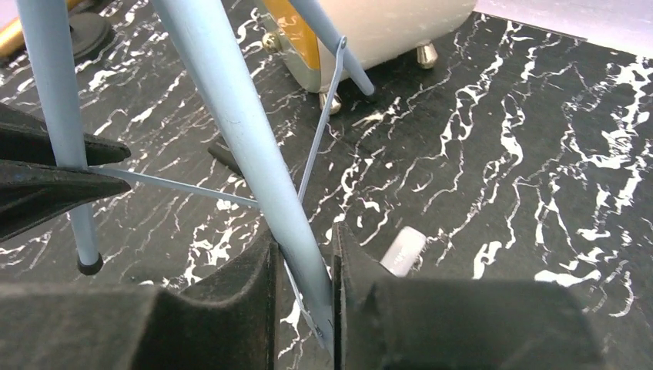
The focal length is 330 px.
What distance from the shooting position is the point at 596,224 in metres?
0.280

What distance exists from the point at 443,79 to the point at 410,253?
0.713 ft

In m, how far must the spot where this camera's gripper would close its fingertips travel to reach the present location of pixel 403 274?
0.154

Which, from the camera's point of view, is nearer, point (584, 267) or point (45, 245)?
point (584, 267)

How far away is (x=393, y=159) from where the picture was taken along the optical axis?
0.341 meters

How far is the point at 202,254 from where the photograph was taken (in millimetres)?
323

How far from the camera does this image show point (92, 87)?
47.4 centimetres

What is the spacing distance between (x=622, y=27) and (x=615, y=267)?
0.920 feet

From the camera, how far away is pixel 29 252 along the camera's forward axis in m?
0.356

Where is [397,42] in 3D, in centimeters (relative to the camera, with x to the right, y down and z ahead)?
(6.6, -13.7, 31.2)

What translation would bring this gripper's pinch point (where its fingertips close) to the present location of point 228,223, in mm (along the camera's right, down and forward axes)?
(-91, 18, 185)

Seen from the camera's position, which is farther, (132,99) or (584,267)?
(132,99)

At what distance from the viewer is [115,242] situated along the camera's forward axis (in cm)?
34.5

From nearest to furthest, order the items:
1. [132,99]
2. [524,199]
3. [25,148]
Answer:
[25,148]
[524,199]
[132,99]

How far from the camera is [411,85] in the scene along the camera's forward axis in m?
0.385

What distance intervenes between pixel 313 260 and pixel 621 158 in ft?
1.103

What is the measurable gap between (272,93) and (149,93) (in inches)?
6.91

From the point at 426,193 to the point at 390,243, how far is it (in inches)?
2.42

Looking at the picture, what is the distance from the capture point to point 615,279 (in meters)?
0.259

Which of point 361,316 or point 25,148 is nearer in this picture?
point 361,316

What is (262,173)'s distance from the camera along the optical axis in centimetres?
10.2

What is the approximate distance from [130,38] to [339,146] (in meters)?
0.406

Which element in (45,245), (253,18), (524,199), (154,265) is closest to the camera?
(524,199)

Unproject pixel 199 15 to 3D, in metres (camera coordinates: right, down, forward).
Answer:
(-0.031, -0.042, 0.081)

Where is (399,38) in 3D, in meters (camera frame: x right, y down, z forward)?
(0.067, -0.138, 0.307)

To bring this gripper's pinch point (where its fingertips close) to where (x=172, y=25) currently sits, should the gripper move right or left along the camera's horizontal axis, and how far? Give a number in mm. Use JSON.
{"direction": "left", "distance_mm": 30}

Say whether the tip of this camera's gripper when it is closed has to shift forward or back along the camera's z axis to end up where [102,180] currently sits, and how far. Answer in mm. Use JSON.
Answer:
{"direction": "forward", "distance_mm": 32}
